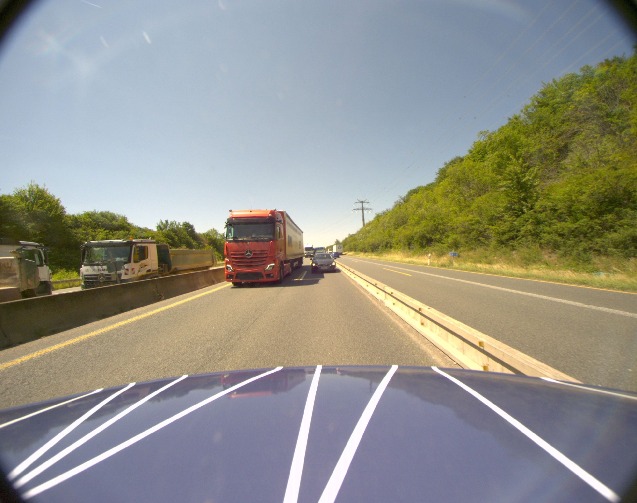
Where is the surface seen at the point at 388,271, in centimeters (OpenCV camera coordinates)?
(497, 128, 1610)

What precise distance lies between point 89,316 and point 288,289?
20.6 feet

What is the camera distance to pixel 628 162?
11574mm

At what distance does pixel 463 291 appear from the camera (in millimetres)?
8131

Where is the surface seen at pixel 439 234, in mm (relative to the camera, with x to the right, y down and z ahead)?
(12827, -2113, 23884)

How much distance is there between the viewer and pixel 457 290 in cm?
832

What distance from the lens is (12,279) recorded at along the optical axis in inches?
293

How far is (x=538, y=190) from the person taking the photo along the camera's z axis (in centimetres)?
1520

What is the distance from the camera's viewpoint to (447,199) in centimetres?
3219

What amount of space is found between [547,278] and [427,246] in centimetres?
1713

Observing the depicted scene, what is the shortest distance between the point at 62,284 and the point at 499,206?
37561 mm

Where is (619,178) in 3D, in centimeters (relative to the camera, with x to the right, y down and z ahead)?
(1342, -335, 1001)

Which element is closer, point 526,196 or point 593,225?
point 593,225

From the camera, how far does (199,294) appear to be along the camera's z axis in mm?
9795

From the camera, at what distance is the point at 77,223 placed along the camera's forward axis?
34281 millimetres

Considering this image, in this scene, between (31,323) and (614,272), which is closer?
(31,323)

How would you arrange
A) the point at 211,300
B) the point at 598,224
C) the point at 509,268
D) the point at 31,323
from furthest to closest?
the point at 509,268 → the point at 598,224 → the point at 211,300 → the point at 31,323

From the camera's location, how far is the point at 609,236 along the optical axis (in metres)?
10.1

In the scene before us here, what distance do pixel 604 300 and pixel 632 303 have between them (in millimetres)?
478

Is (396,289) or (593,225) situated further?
(593,225)

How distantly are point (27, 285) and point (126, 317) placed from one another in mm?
4553

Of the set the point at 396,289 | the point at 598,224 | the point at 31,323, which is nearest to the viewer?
the point at 31,323

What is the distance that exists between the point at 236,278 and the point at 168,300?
2.64m
